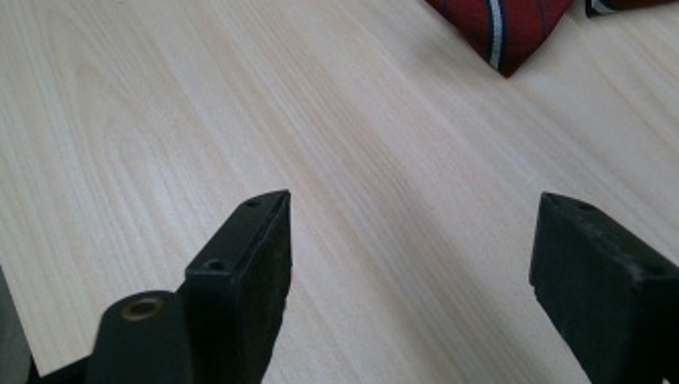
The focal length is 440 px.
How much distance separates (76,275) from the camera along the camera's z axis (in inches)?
7.56

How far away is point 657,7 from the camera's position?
17.3cm

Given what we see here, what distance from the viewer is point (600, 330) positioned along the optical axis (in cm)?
7.3

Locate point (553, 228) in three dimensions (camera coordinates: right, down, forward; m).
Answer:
(0.045, 0.008, 0.089)

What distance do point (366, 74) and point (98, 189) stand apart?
0.129m

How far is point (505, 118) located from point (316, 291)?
3.98 inches

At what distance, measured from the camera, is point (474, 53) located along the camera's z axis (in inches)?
7.23

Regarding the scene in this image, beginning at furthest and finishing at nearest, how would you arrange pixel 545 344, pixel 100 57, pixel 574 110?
pixel 100 57
pixel 574 110
pixel 545 344

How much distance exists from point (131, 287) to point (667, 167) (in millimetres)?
214

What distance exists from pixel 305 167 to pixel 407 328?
0.247 ft

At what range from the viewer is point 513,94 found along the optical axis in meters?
0.175

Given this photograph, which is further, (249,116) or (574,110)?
(249,116)

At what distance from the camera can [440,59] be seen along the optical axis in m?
0.186

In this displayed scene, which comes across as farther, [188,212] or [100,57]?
[100,57]

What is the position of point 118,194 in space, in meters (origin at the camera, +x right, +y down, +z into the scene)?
(-0.096, 0.001, 0.199)

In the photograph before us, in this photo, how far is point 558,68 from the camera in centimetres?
17.4

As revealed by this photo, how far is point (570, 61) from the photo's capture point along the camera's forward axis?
17.4cm

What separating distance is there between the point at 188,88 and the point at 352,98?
78 millimetres

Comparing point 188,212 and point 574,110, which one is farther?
point 188,212

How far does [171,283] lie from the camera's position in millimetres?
182

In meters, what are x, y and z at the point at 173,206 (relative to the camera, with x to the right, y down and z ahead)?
(-0.070, 0.006, 0.192)

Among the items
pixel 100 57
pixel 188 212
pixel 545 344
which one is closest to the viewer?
pixel 545 344

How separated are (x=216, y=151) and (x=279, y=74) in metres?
0.044
